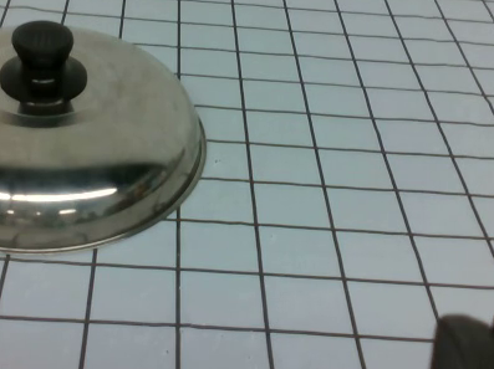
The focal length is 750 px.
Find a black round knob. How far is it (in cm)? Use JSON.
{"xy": [44, 77], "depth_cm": 45.6}
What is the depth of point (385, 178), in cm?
53.3
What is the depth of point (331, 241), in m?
0.480
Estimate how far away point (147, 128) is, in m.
0.475
